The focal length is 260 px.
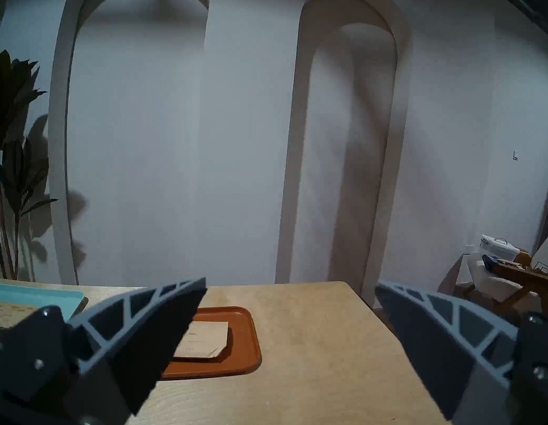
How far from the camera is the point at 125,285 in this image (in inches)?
65.28

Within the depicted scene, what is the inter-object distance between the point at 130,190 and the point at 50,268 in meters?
0.659

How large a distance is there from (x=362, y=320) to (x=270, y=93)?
1.258 meters

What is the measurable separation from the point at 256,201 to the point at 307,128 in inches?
23.97

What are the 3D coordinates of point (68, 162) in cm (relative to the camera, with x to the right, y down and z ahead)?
(-122.7, -29.2, 140.5)

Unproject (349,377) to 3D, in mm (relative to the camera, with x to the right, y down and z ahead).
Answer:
(122, 273, 395)

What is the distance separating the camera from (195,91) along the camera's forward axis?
1468 millimetres

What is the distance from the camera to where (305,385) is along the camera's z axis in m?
0.377

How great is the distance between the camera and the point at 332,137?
1728mm

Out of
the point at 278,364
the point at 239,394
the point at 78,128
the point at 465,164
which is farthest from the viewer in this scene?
the point at 465,164

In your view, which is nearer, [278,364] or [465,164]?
[278,364]

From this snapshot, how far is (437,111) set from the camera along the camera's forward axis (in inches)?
64.21

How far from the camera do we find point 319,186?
70.59 inches

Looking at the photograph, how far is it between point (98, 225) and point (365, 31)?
2.173 meters

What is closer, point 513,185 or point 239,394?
point 239,394

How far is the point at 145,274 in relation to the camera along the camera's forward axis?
166.6 centimetres

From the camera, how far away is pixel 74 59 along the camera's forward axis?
4.165ft

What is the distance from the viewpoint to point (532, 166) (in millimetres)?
2266

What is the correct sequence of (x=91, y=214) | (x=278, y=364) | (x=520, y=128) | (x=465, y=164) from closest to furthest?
1. (x=278, y=364)
2. (x=91, y=214)
3. (x=465, y=164)
4. (x=520, y=128)

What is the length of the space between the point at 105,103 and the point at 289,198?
49.85 inches

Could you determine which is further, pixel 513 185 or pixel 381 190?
pixel 513 185

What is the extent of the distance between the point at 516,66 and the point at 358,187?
222.6 cm

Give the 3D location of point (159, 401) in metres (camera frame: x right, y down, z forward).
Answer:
(-0.163, 0.265, 0.326)
